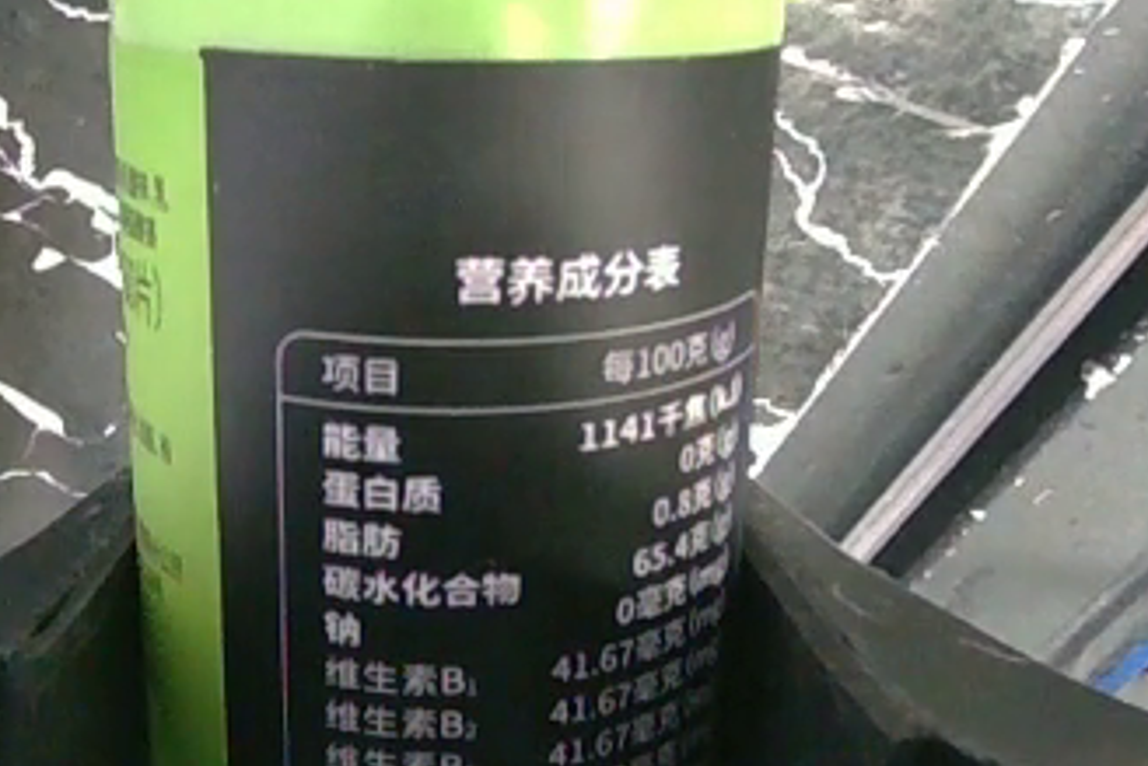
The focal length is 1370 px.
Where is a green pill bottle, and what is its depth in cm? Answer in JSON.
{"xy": [446, 29], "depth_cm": 8.1}
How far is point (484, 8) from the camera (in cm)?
8.1
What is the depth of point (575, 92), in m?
0.083
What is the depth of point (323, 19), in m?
0.083
